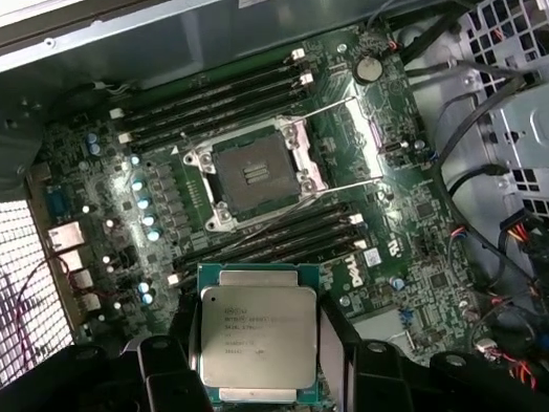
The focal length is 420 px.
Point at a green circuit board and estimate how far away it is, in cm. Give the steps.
Pixel: (379, 243)
Opposite edges: (91, 276), (431, 182)
Apparent size = sqrt((431 - 91)**2 + (276 - 182)**2) = 353 px
Actual size ~ 28.2 cm
Depth = focal length * actual size / apparent size = 420 * 28.2 / 353 = 33.6 cm
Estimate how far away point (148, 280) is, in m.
0.33
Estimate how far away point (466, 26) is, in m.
0.34
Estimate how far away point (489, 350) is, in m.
0.33
